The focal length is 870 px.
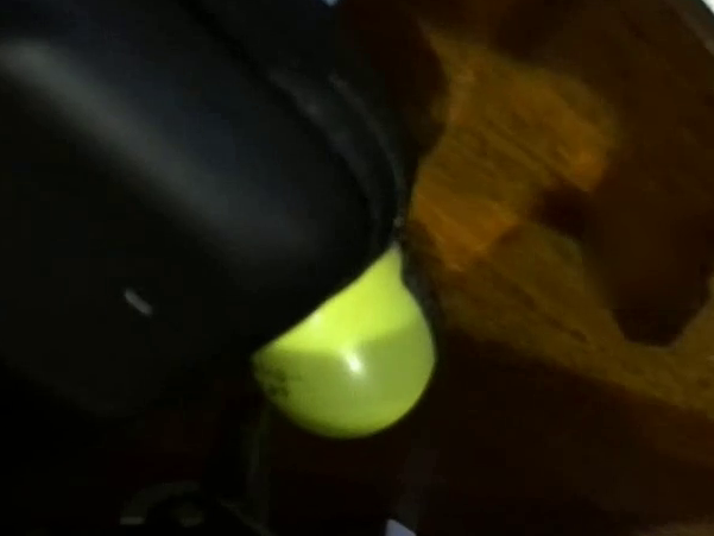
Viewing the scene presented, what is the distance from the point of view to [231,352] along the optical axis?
102 millimetres

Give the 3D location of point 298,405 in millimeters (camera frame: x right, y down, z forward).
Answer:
(-11, 25, 155)

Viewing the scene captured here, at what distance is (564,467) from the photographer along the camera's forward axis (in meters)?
0.13

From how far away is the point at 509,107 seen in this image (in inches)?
5.80

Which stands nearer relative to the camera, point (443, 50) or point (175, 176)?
point (175, 176)

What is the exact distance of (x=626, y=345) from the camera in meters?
0.18

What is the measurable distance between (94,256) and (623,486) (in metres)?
0.07

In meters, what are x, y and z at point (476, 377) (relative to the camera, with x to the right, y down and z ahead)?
(0.027, 0.025, 0.196)

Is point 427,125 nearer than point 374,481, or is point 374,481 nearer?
point 374,481

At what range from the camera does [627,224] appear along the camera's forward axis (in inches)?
6.28

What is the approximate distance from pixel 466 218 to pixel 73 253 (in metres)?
0.09

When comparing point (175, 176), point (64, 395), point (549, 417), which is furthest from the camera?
point (549, 417)

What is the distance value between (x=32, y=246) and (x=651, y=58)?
0.10 m

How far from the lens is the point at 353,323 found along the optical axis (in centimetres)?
14.8

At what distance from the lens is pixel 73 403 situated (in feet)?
0.36

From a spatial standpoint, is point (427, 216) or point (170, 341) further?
point (427, 216)

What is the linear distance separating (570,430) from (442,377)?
26 millimetres

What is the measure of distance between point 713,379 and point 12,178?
0.15 m

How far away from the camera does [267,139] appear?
0.287ft

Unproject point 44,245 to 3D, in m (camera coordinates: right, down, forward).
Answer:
(-0.034, -0.002, 0.092)

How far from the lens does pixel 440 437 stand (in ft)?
0.41

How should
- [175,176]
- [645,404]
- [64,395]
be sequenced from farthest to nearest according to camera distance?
[645,404] → [64,395] → [175,176]

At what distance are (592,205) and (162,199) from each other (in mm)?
95
